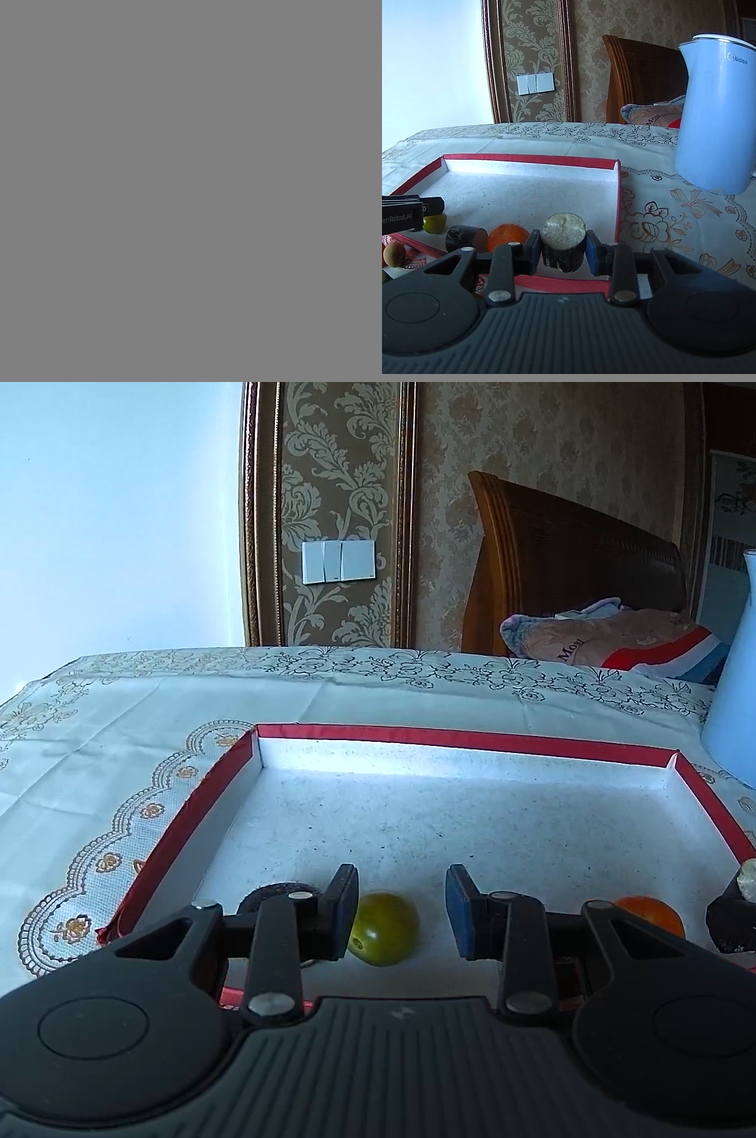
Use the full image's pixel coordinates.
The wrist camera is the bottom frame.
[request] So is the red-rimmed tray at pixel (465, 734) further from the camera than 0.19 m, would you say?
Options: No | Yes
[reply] Yes
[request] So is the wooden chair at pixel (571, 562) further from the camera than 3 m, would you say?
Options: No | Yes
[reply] No
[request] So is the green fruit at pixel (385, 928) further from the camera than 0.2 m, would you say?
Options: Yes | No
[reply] No
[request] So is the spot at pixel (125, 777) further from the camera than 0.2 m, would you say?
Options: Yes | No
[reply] Yes
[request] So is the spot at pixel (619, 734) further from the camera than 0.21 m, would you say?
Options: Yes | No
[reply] Yes
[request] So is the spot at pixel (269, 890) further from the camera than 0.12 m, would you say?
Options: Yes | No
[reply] Yes
